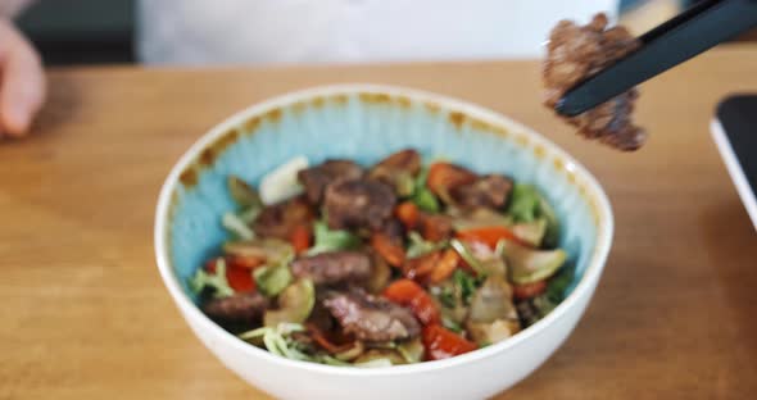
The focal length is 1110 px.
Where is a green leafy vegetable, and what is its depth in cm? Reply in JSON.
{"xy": [279, 340], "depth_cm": 40.6}
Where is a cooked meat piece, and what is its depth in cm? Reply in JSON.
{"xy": [585, 63], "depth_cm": 38.3}
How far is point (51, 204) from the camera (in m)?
0.503
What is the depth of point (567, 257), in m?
0.449
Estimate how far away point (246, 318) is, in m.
0.430
